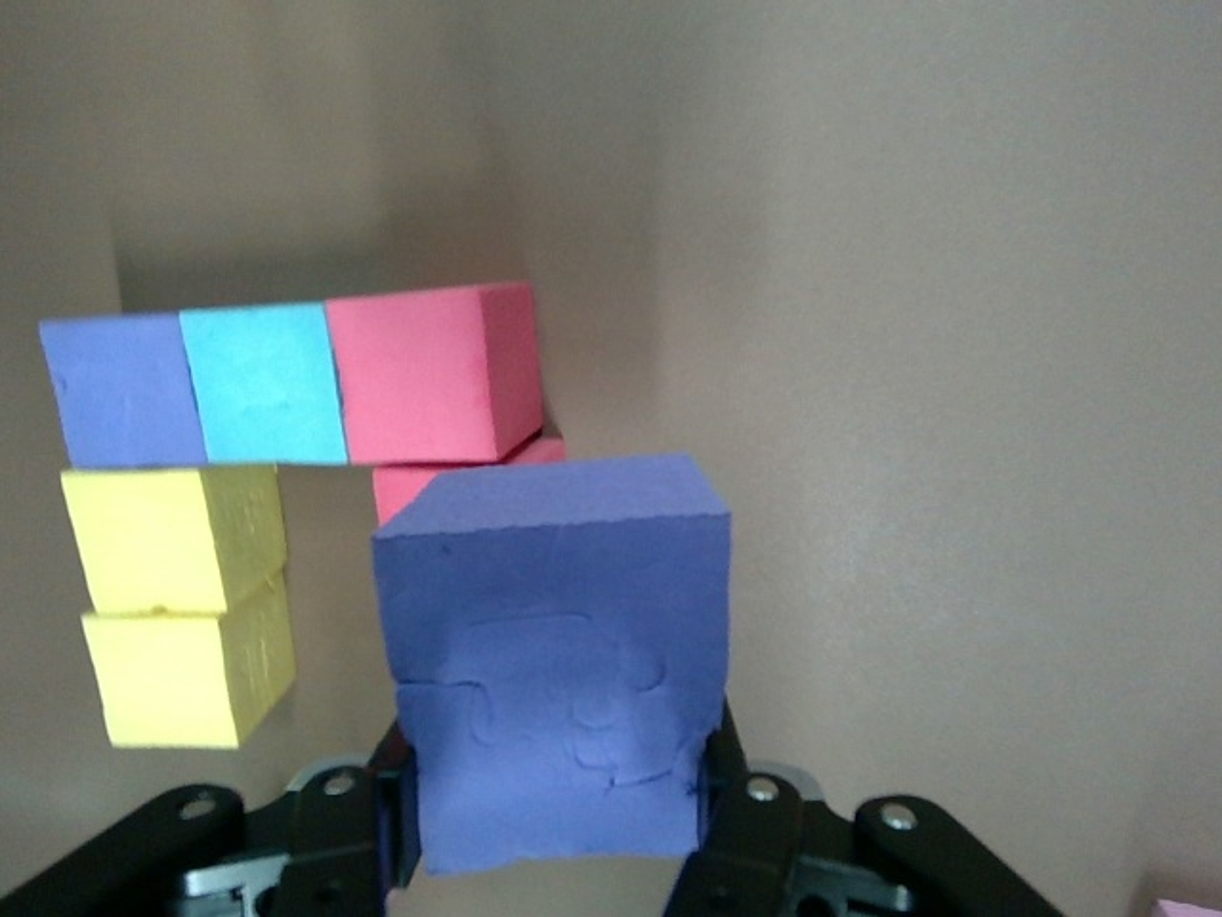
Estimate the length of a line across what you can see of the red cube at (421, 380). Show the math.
Actual size ~ 7.7 cm
Edges: (341, 389), (539, 368)
Size in pixels = sqrt((539 - 341)**2 + (389 - 368)**2) = 199 px
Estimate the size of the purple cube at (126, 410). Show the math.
Actual size ~ 5.8 cm
Edges: (108, 318), (138, 466)
Size in pixels = sqrt((138 - 108)**2 + (466 - 318)**2) = 151 px
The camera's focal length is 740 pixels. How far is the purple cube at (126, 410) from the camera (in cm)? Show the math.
Distance = focal length * actual size / size in pixels = 740 * 5.8 / 151 = 28.4 cm
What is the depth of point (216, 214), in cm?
32.2
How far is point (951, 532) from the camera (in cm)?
29.6
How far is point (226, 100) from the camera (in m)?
0.308
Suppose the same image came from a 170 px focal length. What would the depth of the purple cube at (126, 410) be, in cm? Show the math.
Distance = focal length * actual size / size in pixels = 170 * 5.8 / 151 = 6.5 cm
